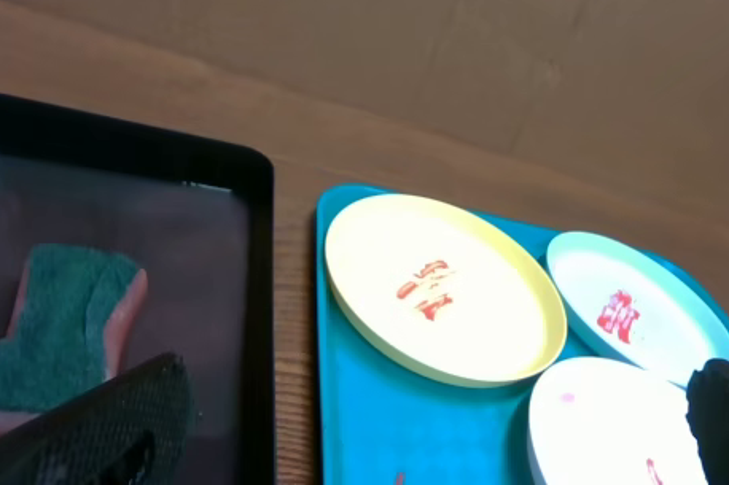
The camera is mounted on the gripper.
> If the gripper moves 40 millimetres in the direction it points, is it still short of the green sponge, or not? (Y/N)
Y.
> How far in front of the tool tip does the black tray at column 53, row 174 sit along the tool axis, ignoring sideways offset in mm? A rough figure will do. Say it as you would aloud.
Two hundred twenty-five millimetres.
> Left or right: where is the green sponge relative to the jaws?
Left.
> how far left or right do the fingers have to go to be in line with the black tray
Report lengths in mm. A rough figure will do. Say it as you would aloud.
Left by two hundred forty-five millimetres.
